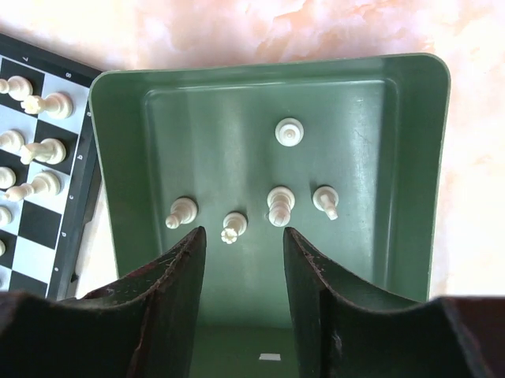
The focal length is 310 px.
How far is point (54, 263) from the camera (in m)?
0.240
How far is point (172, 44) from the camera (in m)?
0.209
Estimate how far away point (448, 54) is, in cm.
19.3
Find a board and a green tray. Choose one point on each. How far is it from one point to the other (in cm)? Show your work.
Board: pixel (43, 236), depth ≈ 23.6 cm
Green tray: pixel (190, 131), depth ≈ 22.1 cm
Gap across the image ≈ 14.1 cm
Depth gap = 23.6 - 22.1 = 1.5 cm
Total distance = √(gap across the image² + depth gap²) = √(14.1² + 1.5²) = 14.2 cm
